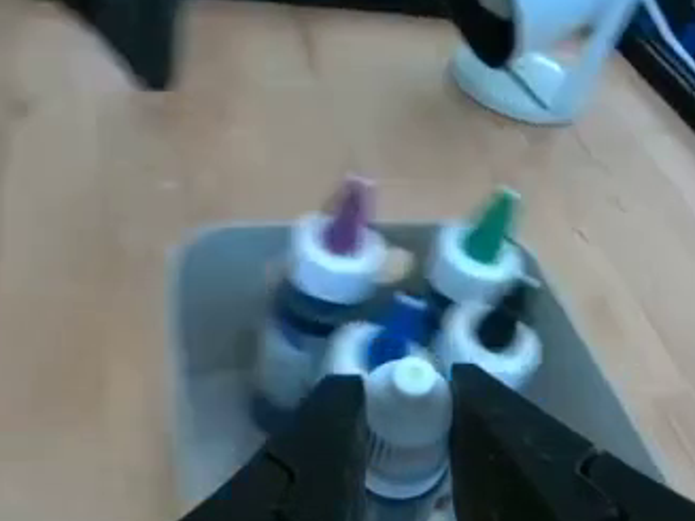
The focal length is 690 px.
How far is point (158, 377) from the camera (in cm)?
28.7
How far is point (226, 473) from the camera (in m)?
0.264
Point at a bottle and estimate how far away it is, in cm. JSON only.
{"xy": [487, 337], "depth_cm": 20.0}
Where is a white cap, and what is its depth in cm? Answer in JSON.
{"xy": [407, 385], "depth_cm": 9.9}
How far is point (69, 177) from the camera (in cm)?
35.6
